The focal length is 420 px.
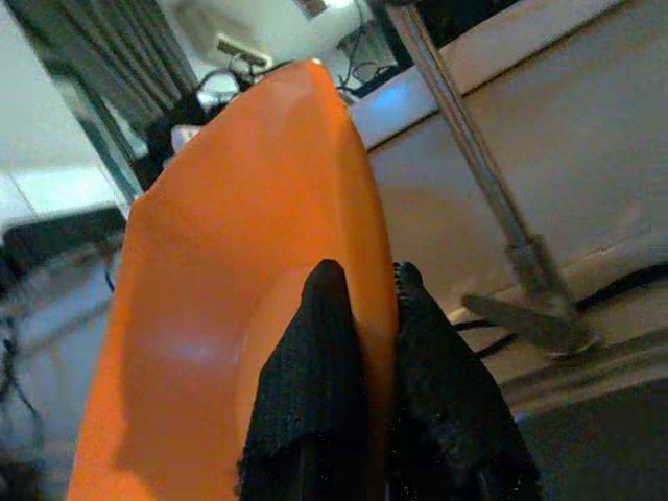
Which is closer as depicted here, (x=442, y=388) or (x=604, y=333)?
(x=442, y=388)

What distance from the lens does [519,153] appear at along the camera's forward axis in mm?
323

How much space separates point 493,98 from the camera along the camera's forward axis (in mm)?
315

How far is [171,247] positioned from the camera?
0.224m

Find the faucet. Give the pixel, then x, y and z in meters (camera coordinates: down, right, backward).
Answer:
[483,170], at (-0.054, 0.104, -0.287)

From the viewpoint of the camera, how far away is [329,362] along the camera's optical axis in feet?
0.206

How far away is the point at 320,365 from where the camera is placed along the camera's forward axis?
6.2 cm

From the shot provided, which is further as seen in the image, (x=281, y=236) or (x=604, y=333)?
(x=604, y=333)

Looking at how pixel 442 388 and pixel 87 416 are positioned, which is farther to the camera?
pixel 87 416

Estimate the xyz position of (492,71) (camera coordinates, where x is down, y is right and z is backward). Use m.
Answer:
(-0.129, 0.116, -0.301)

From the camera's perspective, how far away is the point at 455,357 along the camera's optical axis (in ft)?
0.211

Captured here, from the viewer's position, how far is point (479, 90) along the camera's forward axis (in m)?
0.314

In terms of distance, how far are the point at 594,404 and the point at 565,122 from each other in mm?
202

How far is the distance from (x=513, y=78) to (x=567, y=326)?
0.599ft

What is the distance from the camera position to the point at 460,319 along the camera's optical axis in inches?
13.92

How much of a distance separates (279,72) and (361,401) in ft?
0.337

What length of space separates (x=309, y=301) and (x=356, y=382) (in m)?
0.018

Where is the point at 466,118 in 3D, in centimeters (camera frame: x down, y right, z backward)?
(-8.8, 9.0, -28.1)
